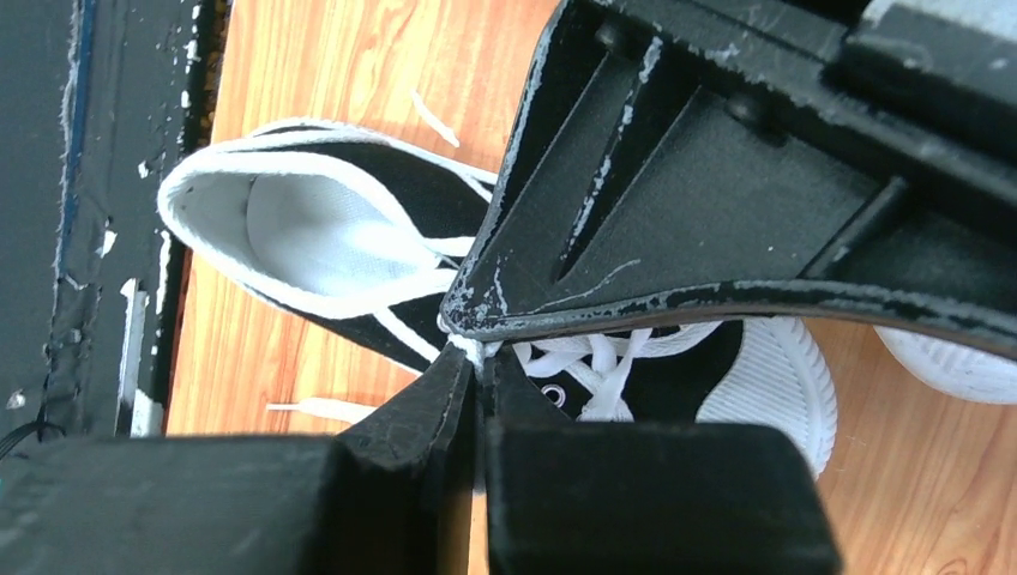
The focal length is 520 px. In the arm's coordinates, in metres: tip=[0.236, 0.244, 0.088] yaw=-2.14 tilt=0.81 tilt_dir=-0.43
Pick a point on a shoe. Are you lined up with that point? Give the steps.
Shoe: at (326, 212)
Spot straight below the gripper: (519, 312)
Gap right in the image ≈ -0.072 m
Gap up in the image ≈ 0.043 m
Image right, in the arm's axes = (cos(yaw), sin(yaw)) = (cos(-2.14), sin(-2.14)) = (-0.539, -0.842)
Image up, in the arm's axes = (-sin(yaw), cos(yaw)) = (0.842, -0.539)
Move = gap right × image right + gap up × image up = -0.072 × (-0.539, -0.842) + 0.043 × (0.842, -0.539) = (0.075, 0.037) m
Target = tip + move = (0.236, 0.244) + (0.075, 0.037) = (0.311, 0.281) m
Length of the move = √(0.075² + 0.037²) = 0.084 m
Lined up (within 0.02 m)? 0.084 ≥ 0.02, so no
